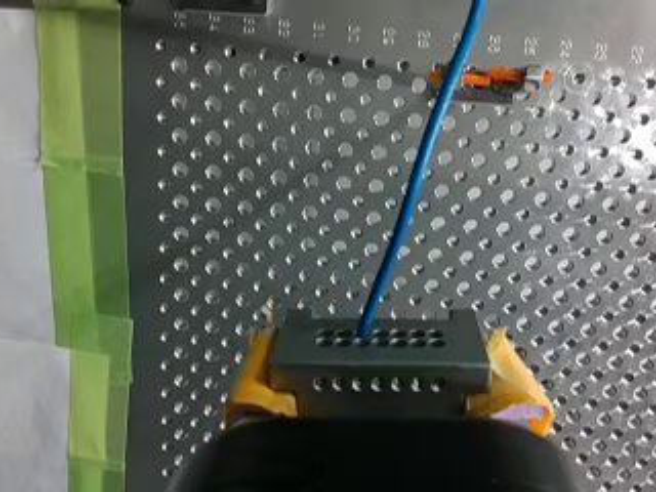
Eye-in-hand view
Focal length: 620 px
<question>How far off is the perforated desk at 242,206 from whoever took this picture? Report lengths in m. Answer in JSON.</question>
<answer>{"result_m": 0.388}</answer>
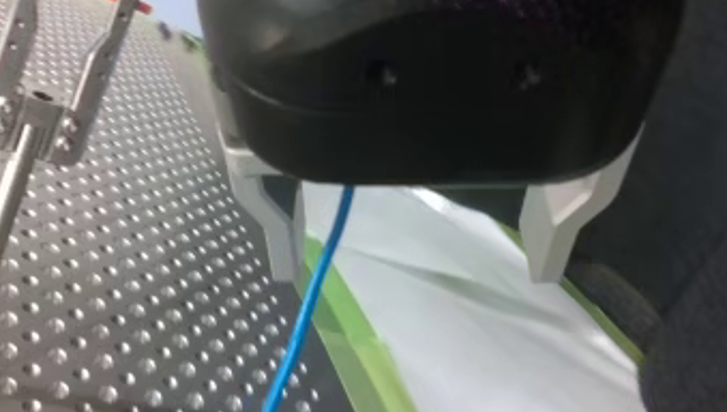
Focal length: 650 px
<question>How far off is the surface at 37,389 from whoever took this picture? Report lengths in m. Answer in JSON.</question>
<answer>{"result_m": 0.263}</answer>
